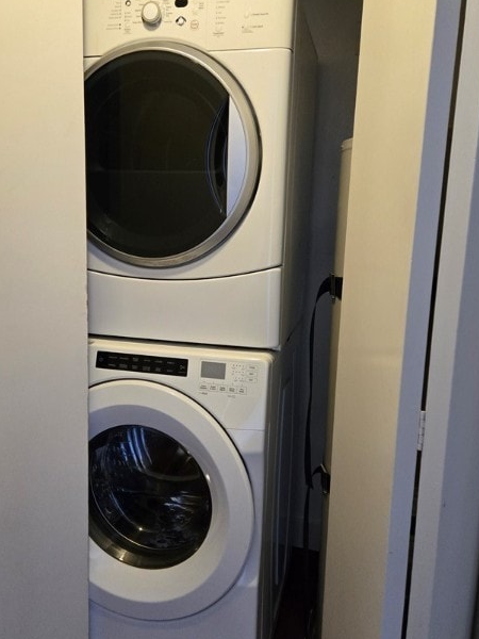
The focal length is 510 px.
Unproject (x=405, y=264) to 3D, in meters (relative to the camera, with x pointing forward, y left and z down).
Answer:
(0.74, -0.23, -0.08)

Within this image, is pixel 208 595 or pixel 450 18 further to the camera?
pixel 208 595

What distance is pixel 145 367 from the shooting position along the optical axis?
4.21 feet

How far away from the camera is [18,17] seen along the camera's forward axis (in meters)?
1.07

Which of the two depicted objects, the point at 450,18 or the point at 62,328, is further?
the point at 62,328

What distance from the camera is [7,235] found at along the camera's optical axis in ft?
3.72

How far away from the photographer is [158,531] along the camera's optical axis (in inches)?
57.2

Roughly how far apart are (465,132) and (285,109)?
601mm

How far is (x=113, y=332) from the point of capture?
1.34 m

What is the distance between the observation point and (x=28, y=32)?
1084 mm

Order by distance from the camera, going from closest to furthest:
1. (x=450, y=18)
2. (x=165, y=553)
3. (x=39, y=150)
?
(x=450, y=18) → (x=39, y=150) → (x=165, y=553)

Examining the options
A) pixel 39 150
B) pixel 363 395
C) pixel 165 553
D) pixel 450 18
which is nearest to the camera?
pixel 450 18

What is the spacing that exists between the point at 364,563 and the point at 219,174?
88cm

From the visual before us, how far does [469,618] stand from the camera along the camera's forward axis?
32.8 inches

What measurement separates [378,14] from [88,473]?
48.4 inches

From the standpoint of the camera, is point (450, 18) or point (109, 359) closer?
point (450, 18)

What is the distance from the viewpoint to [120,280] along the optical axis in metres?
1.30

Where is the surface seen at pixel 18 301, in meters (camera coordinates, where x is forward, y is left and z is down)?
(1.16, 0.51, -0.04)

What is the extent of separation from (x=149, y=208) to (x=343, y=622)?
101 cm

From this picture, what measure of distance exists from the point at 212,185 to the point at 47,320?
51 centimetres

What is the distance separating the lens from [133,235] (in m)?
1.29

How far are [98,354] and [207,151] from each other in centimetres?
57

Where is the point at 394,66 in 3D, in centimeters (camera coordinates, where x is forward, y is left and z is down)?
(82, -24, -40)
